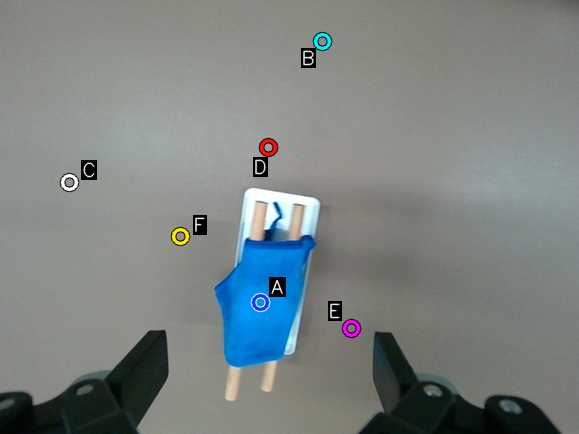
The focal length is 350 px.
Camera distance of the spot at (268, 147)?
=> 500 mm
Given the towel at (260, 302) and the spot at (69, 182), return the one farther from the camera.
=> The spot at (69, 182)
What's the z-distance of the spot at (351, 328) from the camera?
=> 532 mm
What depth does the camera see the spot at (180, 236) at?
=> 518 mm
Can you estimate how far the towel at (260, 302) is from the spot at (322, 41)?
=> 358 mm
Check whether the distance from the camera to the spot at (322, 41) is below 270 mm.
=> No
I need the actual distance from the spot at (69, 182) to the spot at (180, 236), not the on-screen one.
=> 181 mm
